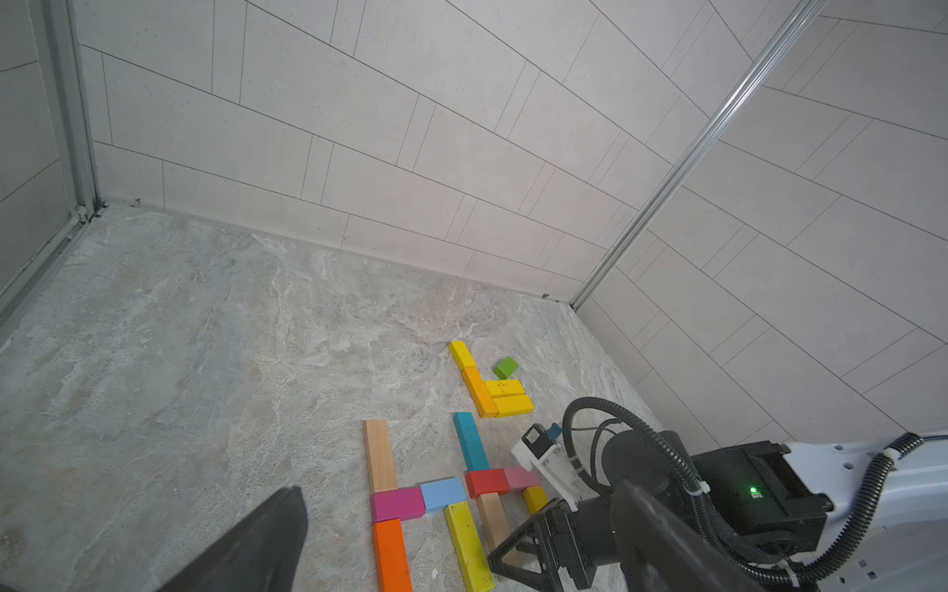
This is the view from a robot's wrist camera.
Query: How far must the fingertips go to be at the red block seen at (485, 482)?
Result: 39.4 centimetres.
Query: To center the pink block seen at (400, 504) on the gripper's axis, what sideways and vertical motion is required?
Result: Left: 6.8 centimetres and down: 26.3 centimetres.
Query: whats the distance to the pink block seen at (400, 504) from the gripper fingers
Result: 32.5 centimetres.
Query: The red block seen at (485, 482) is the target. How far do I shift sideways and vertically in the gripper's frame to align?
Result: Right: 3.4 centimetres and down: 31.0 centimetres.
